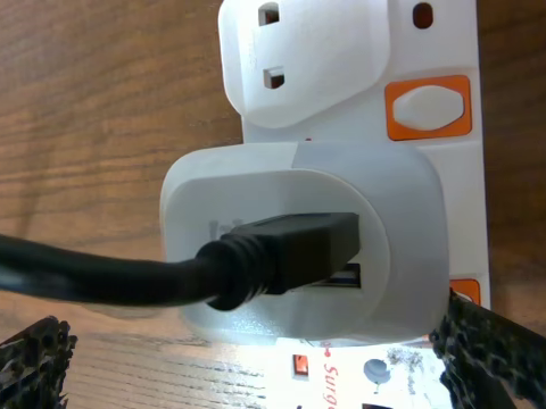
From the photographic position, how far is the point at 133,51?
155 millimetres

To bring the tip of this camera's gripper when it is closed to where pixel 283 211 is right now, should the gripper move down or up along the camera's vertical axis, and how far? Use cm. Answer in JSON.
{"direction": "up", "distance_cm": 3.3}

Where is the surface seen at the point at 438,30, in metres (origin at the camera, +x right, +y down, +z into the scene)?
(0.042, -0.045, 0.098)

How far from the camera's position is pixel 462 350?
88 mm

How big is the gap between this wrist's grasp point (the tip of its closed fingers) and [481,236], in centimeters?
7.0

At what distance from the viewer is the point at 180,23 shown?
5.76 inches

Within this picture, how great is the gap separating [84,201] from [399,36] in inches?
5.95

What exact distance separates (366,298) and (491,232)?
66 mm

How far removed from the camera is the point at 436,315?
77 mm

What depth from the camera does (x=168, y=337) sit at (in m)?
0.16

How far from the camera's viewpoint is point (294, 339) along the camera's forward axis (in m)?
0.08

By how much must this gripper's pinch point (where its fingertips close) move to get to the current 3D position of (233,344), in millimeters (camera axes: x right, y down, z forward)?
(-7, 24, 59)

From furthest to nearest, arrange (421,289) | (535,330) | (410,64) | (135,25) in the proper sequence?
(135,25)
(535,330)
(410,64)
(421,289)

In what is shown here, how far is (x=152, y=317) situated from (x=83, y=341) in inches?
1.94

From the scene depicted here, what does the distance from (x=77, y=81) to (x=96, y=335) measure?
0.13m

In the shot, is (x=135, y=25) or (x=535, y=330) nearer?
(x=535, y=330)

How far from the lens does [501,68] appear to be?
115 mm

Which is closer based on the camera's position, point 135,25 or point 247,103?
point 247,103

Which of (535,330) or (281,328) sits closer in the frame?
(281,328)

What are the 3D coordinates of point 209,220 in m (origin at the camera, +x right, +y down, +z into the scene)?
(-0.015, 0.004, 0.084)

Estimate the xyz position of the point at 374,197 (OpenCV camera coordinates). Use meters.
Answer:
(0.019, -0.001, 0.073)

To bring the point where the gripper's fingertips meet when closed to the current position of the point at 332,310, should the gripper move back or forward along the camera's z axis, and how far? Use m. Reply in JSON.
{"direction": "back", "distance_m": 0.017}

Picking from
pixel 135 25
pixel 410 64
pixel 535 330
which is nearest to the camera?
pixel 410 64

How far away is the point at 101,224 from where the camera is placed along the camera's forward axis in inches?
6.70

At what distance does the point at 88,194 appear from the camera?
0.561 feet

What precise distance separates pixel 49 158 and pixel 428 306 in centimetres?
18.2

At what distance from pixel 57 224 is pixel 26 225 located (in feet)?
0.08
